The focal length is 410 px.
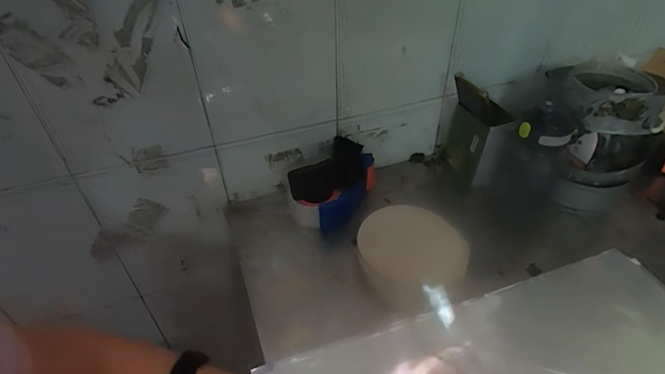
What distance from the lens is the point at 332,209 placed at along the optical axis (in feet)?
2.140

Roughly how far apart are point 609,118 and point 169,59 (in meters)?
0.628

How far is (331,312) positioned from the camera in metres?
0.569

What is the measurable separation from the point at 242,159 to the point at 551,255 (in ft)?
1.742

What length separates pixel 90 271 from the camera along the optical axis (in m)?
0.693

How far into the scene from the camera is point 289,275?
0.608 metres

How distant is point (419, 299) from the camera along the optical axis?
555 millimetres

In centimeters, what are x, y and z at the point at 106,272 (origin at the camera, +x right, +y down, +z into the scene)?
(-38.8, 14.7, 70.5)

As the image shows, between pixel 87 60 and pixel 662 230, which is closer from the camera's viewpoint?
pixel 87 60

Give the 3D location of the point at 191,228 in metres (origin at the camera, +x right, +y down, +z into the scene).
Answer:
(-0.242, 0.071, 0.708)

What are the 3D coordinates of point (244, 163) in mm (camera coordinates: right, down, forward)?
(-150, -39, 700)

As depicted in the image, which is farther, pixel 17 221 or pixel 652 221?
pixel 652 221

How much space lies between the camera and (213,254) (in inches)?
29.56

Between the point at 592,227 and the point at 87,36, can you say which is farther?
the point at 592,227

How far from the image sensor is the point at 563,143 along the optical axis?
22.64 inches

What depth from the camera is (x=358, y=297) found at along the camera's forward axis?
581 millimetres

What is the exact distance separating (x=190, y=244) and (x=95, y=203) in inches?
6.64

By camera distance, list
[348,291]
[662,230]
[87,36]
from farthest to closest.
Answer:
[662,230], [348,291], [87,36]

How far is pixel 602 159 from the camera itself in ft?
2.139

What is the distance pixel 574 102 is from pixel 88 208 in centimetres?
74.4

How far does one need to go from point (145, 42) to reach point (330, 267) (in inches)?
15.43

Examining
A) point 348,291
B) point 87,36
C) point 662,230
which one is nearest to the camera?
point 87,36

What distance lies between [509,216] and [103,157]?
2.080ft
